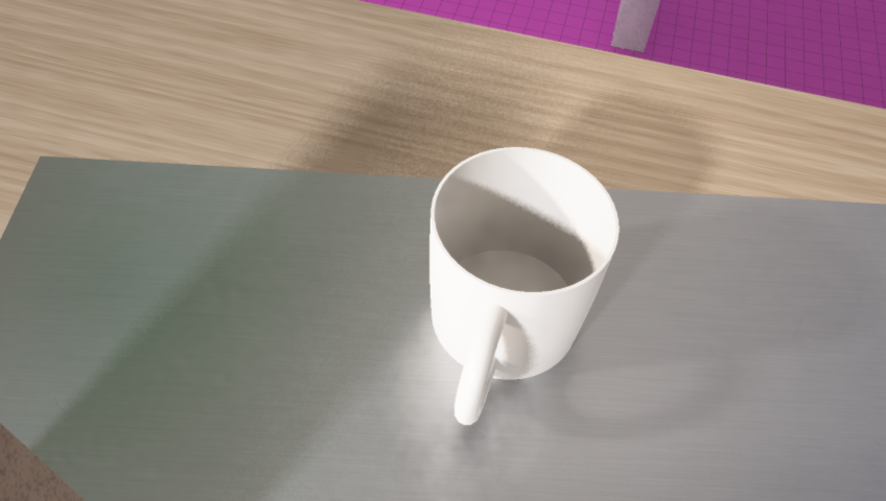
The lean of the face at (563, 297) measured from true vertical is 0°.
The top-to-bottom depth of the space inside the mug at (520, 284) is 7.3 centimeters.
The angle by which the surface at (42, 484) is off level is 90°.
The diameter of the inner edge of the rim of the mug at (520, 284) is 7.5 centimeters.
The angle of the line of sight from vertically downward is 36°.
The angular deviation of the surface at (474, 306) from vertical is 1°.
